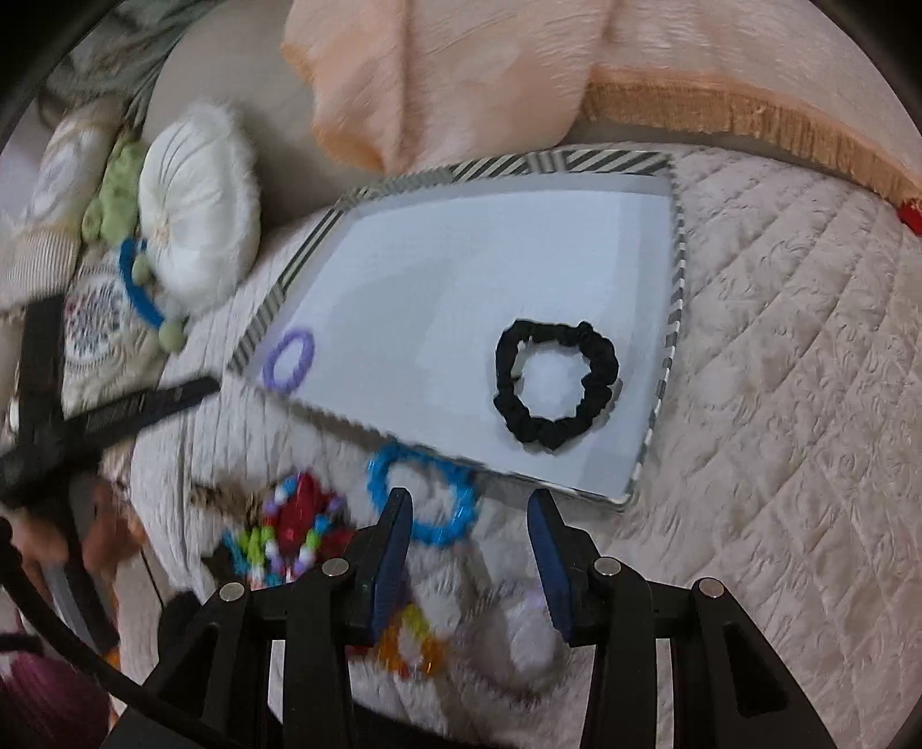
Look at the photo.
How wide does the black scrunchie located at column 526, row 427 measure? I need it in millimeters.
about 55 mm
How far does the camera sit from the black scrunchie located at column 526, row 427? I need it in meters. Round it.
about 0.16 m
